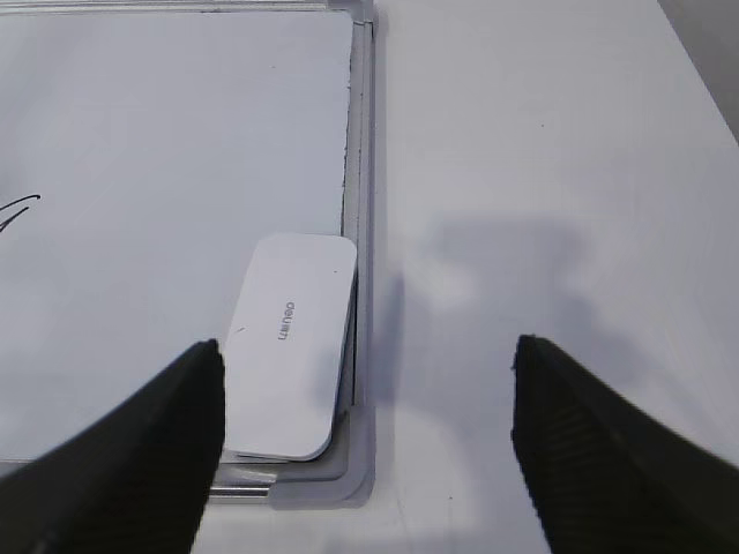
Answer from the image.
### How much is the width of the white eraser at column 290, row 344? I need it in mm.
The white eraser at column 290, row 344: about 63 mm.

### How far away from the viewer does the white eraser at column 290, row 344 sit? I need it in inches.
It's 11.6 in away.

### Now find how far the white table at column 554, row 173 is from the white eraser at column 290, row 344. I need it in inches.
It comes to 9.2 in.

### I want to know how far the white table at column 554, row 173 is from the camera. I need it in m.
The white table at column 554, row 173 sits about 0.411 m away.

